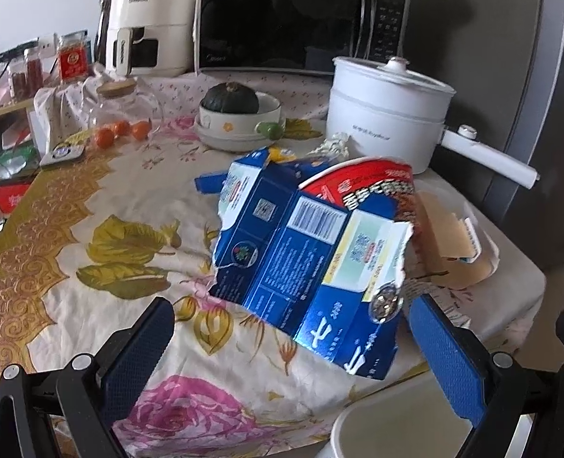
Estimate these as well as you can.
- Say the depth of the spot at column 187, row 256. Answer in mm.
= 310
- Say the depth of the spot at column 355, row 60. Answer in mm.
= 507
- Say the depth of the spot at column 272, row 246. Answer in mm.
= 267
